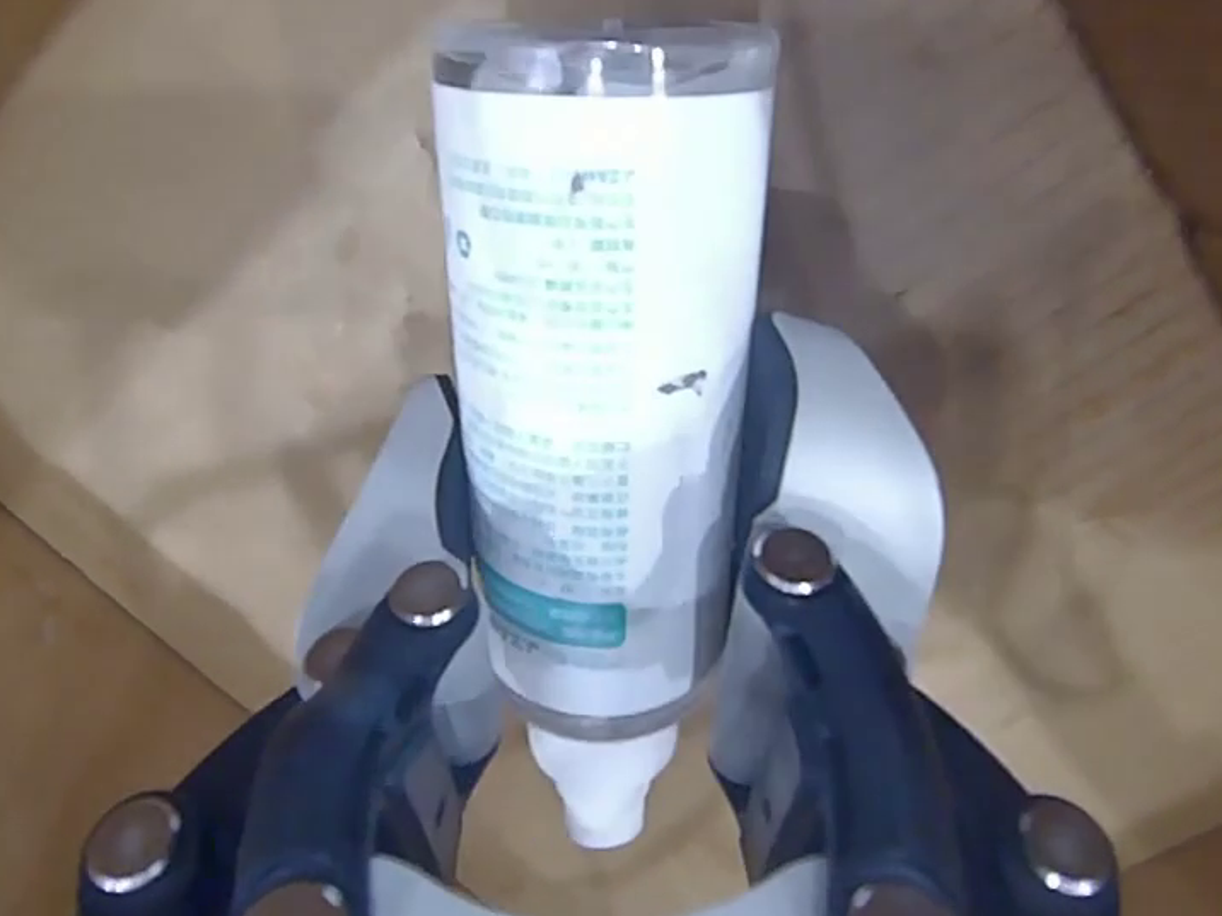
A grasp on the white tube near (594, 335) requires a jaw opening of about 0.034 meters.
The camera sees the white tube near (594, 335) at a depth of 0.089 meters.
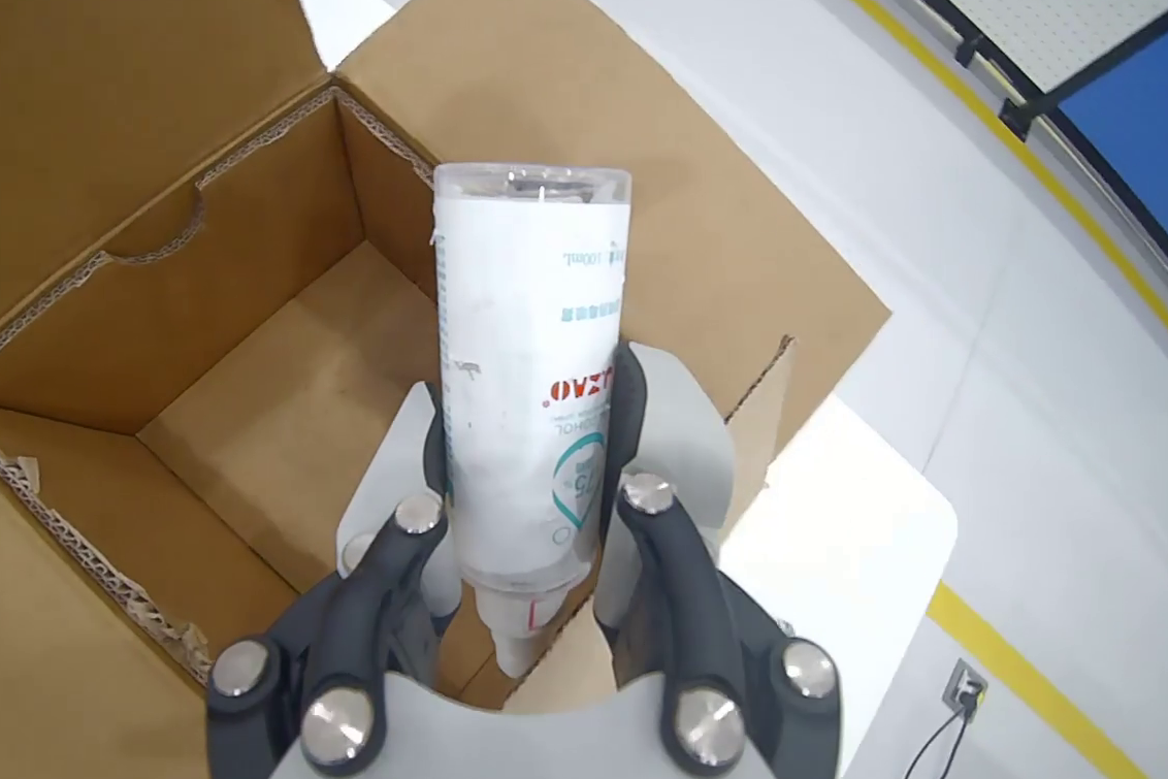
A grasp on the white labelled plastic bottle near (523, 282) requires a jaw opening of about 0.036 meters.
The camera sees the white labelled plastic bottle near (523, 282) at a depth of 0.094 meters.
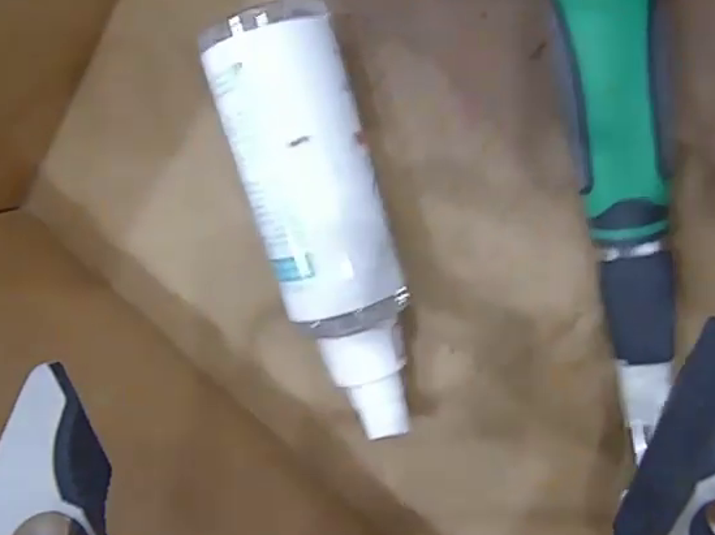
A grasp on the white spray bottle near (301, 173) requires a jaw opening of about 0.038 meters.
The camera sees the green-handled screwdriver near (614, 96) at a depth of 0.163 meters.
